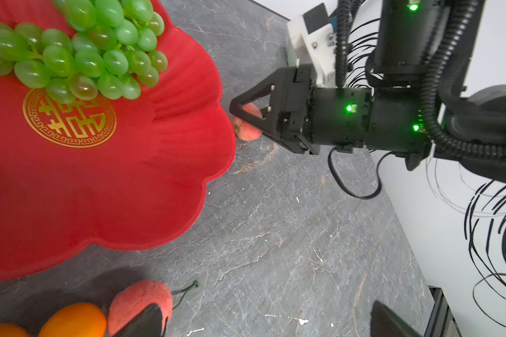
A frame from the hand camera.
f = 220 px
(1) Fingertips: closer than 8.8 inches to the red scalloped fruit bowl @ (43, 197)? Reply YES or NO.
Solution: YES
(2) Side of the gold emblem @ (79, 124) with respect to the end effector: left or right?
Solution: left
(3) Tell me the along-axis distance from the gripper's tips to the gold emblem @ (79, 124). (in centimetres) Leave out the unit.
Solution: 12.9
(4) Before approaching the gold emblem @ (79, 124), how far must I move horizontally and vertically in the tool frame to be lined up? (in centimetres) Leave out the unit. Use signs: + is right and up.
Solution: -15.9, 4.5
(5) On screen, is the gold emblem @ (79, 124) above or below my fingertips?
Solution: above
